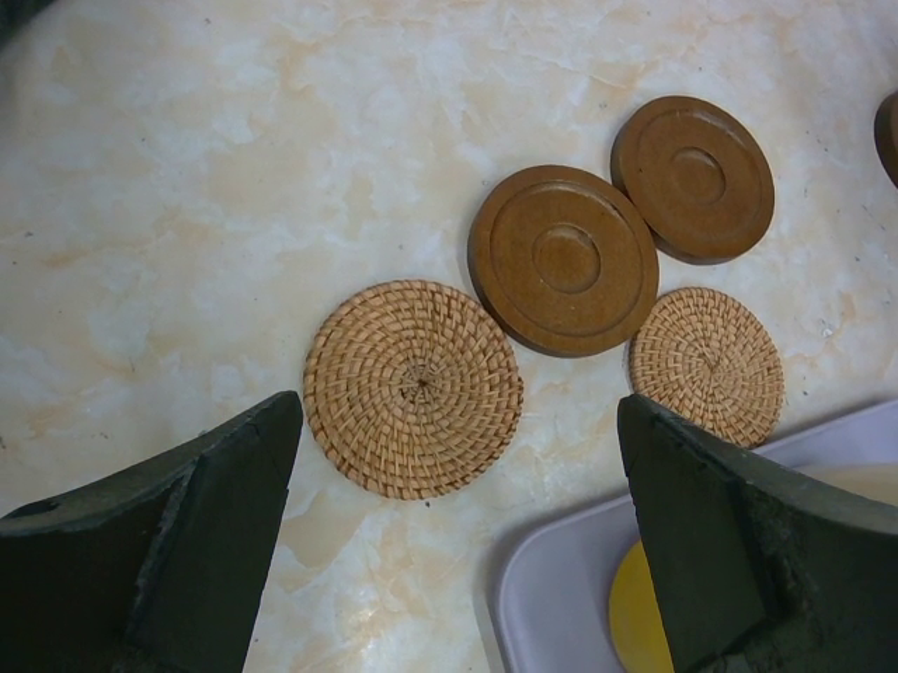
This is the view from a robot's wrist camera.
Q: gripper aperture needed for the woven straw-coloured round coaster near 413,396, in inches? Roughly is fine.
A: approximately 4 inches
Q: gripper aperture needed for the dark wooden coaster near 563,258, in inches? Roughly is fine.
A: approximately 4 inches
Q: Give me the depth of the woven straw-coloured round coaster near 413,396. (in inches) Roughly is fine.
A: approximately 10 inches
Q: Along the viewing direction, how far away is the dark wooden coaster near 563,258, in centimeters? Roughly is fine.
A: approximately 30 centimeters
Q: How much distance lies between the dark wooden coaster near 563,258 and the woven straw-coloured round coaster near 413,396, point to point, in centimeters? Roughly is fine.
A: approximately 11 centimeters
